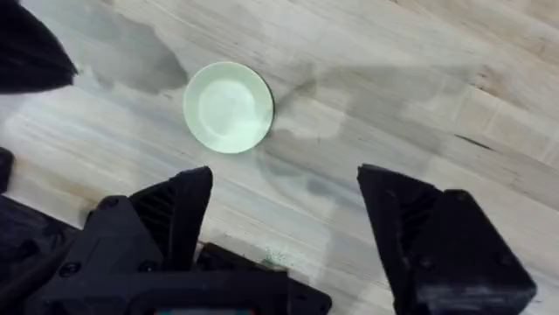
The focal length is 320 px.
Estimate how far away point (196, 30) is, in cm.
39.2
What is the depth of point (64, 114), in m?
0.432
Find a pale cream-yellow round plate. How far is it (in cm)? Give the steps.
Position in the image: (228, 106)
Endpoints: (228, 62), (228, 152)
Size in pixels = 152 − 62 = 90 px
Actual size ≈ 11.3 cm
Distance = focal length × actual size / size in pixels = 320 × 11.3 / 90 = 40.2 cm
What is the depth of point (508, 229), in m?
0.415
